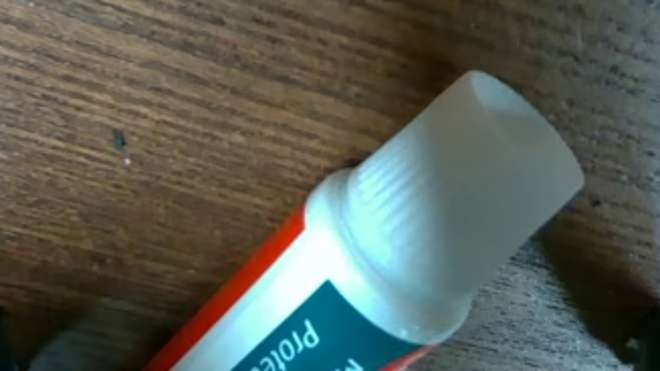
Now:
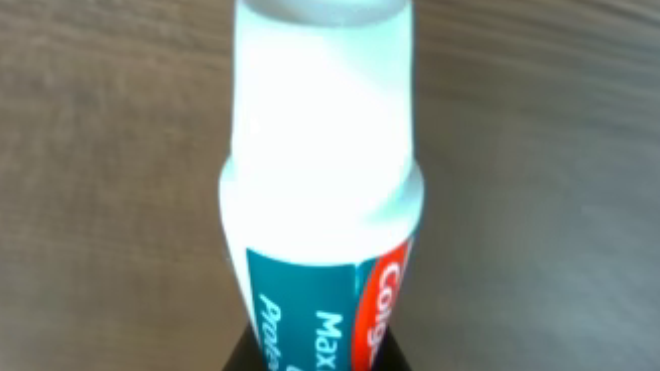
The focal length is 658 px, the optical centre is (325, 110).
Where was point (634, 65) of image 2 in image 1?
out of view
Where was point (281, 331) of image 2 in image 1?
on the gripper
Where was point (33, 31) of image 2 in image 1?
[280, 99]
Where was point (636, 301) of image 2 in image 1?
out of view
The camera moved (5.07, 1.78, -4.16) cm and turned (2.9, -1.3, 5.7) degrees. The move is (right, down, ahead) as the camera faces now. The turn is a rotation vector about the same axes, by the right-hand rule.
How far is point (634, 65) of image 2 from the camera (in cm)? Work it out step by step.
Match in image 1: out of view, so can't triangulate
Depth ≈ 12.7 cm
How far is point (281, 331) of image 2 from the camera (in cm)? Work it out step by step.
Match in image 1: it moves with the camera, so can't triangulate
Depth ≈ 6.7 cm
